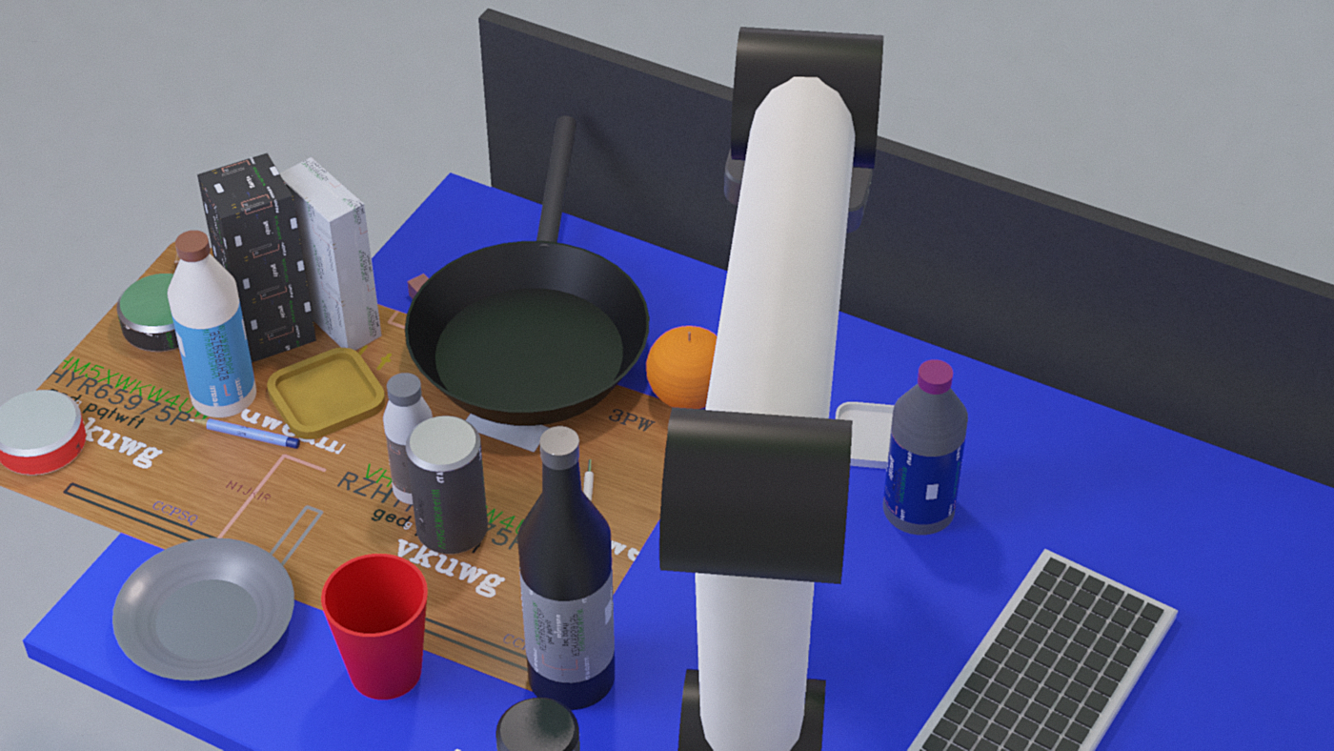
Prompt: Determine whether the box seen at [334, 255] is positioned at a distance of less than 4 m from the camera. Return a boolean.
Response: true

Prompt: Can you tell if pixel [377, 292] is closer to the camera than the can seen at [447, 484]? Return a boolean.
Response: false

Prompt: which one closer to camera, pixel [804, 744] or the pen seen at [249, 433]?
Response: pixel [804, 744]

Prompt: Find the depth of the plug seen at [589, 480].
Response: about 2.06 m

Prompt: Give me the direct distance from the plug seen at [589, 480] to the pen seen at [249, 433].
Response: about 0.33 m

Prompt: How far away does pixel [1276, 423] sit from the point where this was shot?
Response: about 2.17 m

